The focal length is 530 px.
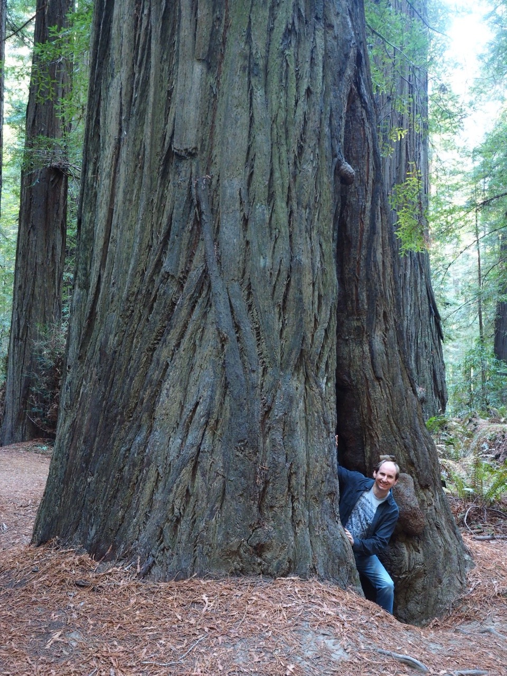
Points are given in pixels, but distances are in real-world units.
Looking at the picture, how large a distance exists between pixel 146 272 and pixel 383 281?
6.76 ft

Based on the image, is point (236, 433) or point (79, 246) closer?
point (236, 433)

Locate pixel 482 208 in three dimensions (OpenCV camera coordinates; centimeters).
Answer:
(529, -299, 1232)

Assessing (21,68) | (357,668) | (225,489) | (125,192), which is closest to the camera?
(357,668)

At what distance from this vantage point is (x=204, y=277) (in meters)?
3.36

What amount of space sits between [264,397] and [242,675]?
1.45 m

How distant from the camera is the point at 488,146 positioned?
1305 cm

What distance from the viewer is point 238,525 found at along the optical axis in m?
3.02

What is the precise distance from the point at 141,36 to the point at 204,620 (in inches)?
149

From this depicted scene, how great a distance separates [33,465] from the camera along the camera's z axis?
870 centimetres

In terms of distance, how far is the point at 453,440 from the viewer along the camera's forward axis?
827 cm

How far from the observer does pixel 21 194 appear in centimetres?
1108

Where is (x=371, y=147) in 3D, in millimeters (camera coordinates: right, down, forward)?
(1011, -1631, 4582)

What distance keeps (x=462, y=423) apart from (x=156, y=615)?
7890mm

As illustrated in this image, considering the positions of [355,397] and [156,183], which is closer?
[156,183]

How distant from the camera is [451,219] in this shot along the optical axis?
431 inches

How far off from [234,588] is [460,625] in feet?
6.52

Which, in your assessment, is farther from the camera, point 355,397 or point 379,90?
point 379,90

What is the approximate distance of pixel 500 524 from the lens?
20.4 ft

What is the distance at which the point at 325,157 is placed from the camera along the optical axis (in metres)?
3.83

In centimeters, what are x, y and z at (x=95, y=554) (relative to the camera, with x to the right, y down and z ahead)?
(-94, 128, 316)

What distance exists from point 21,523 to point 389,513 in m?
3.31

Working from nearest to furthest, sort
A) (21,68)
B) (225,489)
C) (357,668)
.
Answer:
(357,668)
(225,489)
(21,68)
